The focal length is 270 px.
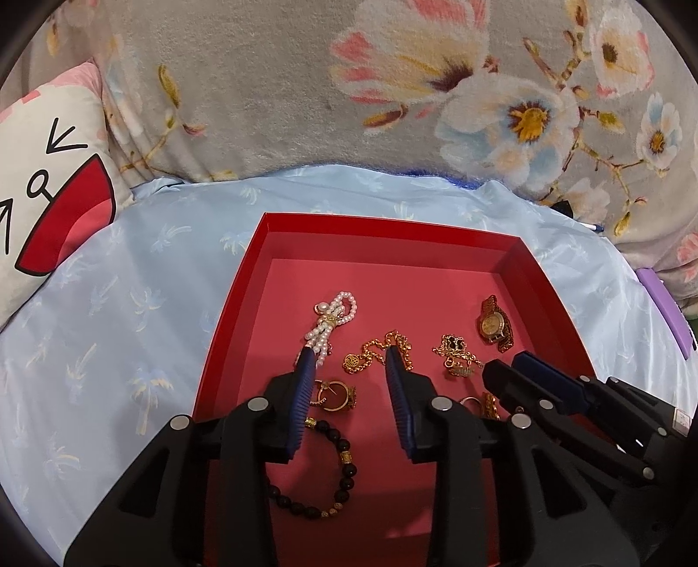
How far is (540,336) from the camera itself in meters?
0.18

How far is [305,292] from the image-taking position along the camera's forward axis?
0.21 meters

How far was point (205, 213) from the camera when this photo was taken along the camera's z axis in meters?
0.26

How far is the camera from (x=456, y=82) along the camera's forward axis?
0.755 ft

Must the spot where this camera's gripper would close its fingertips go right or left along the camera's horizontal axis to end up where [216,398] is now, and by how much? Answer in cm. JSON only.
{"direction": "left", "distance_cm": 6.8}

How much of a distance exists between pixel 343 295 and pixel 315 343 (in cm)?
4.3

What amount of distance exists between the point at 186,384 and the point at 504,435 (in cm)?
18.0

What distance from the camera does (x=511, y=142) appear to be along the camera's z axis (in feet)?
0.92

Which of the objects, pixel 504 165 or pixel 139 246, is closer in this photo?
pixel 139 246

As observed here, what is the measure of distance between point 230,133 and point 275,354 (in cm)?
29.5

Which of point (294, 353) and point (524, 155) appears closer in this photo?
point (294, 353)

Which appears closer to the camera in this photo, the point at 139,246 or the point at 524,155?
the point at 139,246

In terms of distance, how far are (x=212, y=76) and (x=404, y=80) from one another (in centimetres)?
23.1

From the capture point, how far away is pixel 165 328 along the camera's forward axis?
171 mm

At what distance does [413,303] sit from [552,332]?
0.402 ft

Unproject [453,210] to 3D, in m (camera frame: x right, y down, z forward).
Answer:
(0.115, -0.080, 0.276)

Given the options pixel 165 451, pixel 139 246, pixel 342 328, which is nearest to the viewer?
pixel 165 451

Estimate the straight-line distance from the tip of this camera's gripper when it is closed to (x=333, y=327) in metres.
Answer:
0.05

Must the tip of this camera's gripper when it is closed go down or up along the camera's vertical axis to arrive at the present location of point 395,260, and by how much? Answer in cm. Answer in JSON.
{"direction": "up", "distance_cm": 5.6}

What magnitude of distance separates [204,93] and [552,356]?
18.20 inches

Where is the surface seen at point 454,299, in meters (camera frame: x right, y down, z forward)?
(0.092, 0.014, 0.222)

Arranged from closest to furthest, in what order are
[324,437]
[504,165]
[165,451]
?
[165,451], [324,437], [504,165]

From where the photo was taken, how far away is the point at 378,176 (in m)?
0.33

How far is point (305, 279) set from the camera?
0.22 metres

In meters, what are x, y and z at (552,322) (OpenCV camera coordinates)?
(0.164, 0.032, 0.171)

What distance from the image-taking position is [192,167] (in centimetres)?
32.6

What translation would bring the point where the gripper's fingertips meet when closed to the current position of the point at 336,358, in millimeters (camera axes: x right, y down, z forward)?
(-9, 16, 45)
